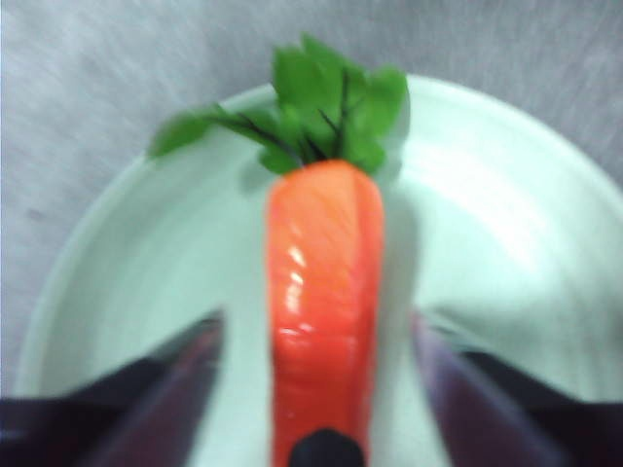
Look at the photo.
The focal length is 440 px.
**Question:** Homework: in the wrist camera image, how far above or below the gripper axis is the carrot at <325, 208>? Use a full sentence.
**Answer:** For the arm to point straight at the carrot at <325, 208>, its up/down shift in the gripper's own frame is 1.3 inches up.

**Question:** Still short of the green plate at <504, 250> after the jaws advance 2 inches straight ahead? (Y/N)
**Answer:** N

**Question:** For a straight-on approach to the green plate, what lateral and vertical repositioning does the gripper need first? Use a full sentence.
**Answer:** Depth aside, aligning with the green plate needs a move of 2.4 inches right and 0.5 inches up.

